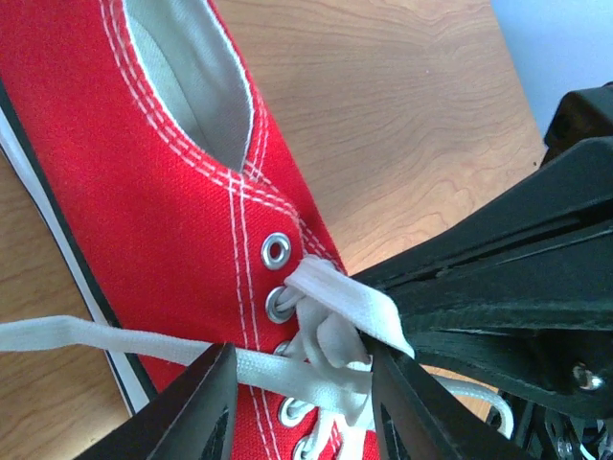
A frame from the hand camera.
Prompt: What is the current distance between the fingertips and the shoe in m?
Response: 0.068 m

